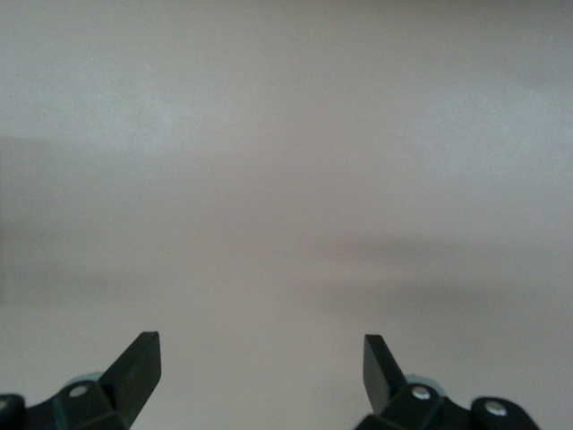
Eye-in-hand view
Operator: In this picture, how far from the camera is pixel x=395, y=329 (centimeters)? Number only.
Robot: 53
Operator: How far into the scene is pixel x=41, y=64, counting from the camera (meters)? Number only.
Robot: 0.47
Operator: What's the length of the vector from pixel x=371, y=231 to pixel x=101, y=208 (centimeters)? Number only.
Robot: 40
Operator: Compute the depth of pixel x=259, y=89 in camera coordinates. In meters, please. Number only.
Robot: 0.48
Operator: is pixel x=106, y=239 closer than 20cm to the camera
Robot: No
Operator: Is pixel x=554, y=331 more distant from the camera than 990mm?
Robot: No
